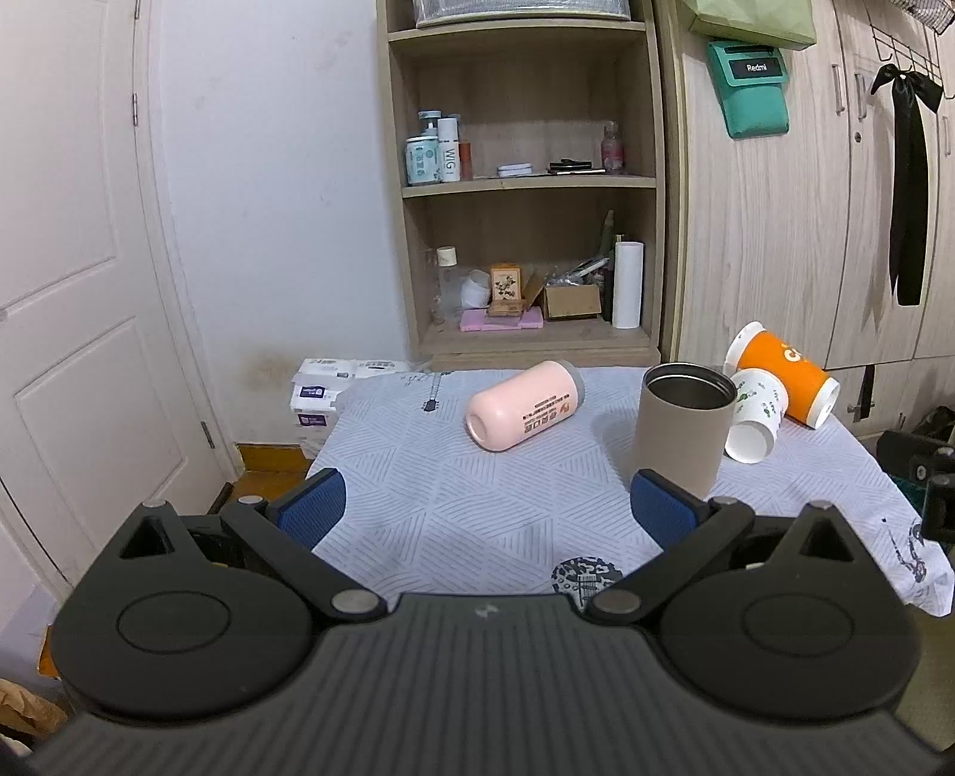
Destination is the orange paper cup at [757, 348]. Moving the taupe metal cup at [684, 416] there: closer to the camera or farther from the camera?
Farther.

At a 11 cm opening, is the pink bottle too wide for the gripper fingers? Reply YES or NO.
NO.

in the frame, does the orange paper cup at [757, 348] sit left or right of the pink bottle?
Right.

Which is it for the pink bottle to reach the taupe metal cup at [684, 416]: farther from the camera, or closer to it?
Closer.

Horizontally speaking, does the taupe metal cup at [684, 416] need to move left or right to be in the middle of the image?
Left.

